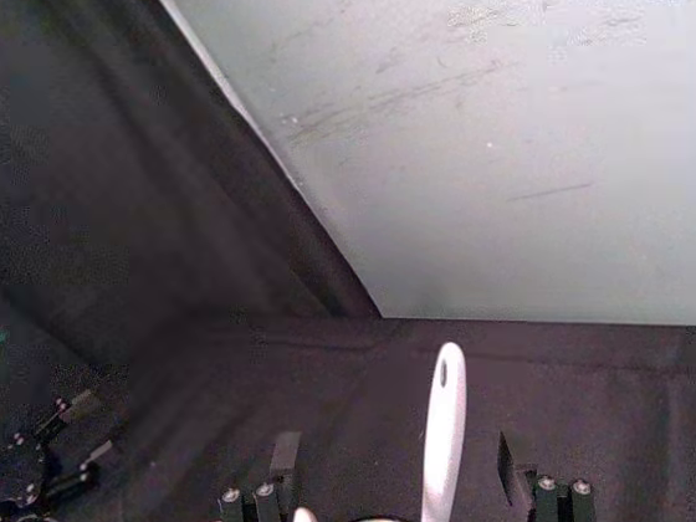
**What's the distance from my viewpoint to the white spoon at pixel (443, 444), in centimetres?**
I'd say 16.4 centimetres.

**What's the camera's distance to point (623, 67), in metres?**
Approximately 0.510 metres.

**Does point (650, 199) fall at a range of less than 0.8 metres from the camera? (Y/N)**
Y

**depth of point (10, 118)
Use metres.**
It's 0.765 metres away.

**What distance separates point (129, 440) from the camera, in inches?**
24.9 inches from the camera.

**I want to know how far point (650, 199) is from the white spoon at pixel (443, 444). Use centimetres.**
Approximately 56.1 centimetres.

